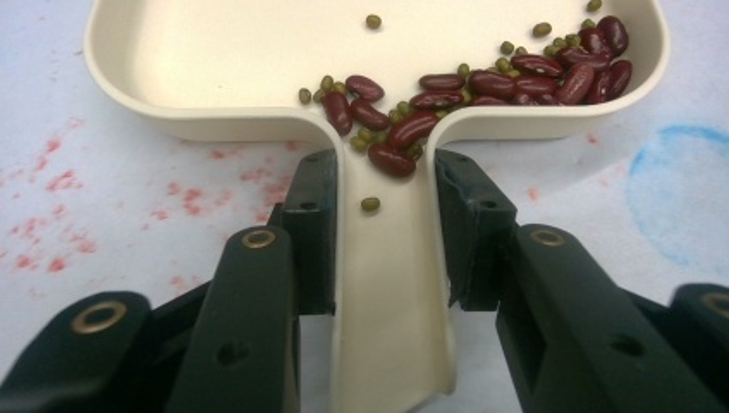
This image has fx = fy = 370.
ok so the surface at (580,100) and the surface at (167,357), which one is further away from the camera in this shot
surface at (580,100)

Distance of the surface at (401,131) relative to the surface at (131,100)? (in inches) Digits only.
2.8

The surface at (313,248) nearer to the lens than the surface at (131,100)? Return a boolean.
True

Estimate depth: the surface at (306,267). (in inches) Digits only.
2.7

